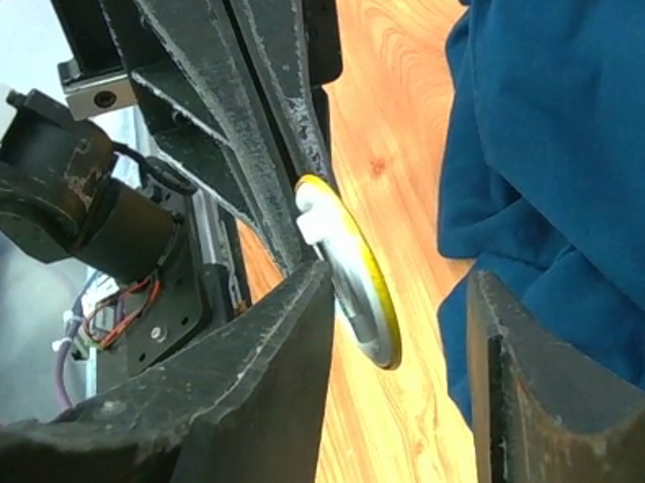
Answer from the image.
Depth reading at pixel column 15, row 146?
a: 96 centimeters b: 45 centimeters
b
How far is it from pixel column 33, row 230 over to pixel column 137, row 309?
a: 10 centimeters b: 5 centimeters
a
distance camera pixel column 348, row 111
a: 101 centimeters b: 50 centimeters c: 204 centimeters d: 413 centimeters
b
In this image, which is closer: pixel column 477, row 314 or pixel column 188, row 48?
a: pixel column 188, row 48 b: pixel column 477, row 314
b
Pixel column 33, row 230 — depth?
a: 91 centimeters b: 23 centimeters c: 12 centimeters d: 46 centimeters
d
Pixel column 382, row 377 further away than pixel column 137, row 309?
a: Yes b: No
b
How much is the distance from pixel column 188, row 48 to pixel column 15, row 146?
a: 33 centimeters b: 48 centimeters
a
How far apart are pixel column 348, row 111 and pixel column 477, row 314 in real space, point to point?
a: 67 centimeters b: 40 centimeters
b
